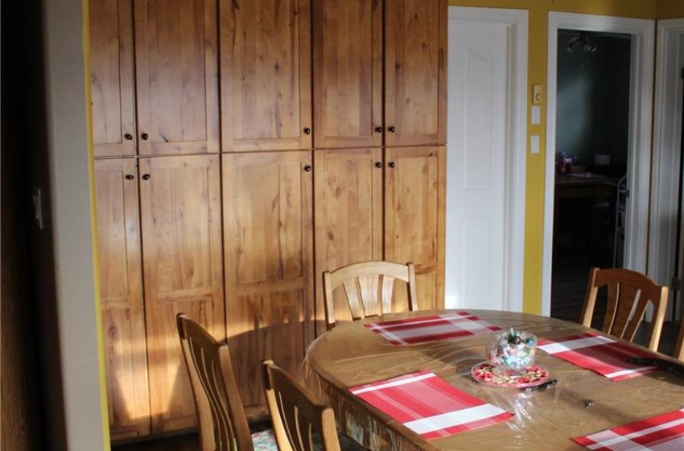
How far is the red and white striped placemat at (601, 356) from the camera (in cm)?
246.5
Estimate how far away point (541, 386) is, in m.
2.193
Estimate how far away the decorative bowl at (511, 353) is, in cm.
227.0
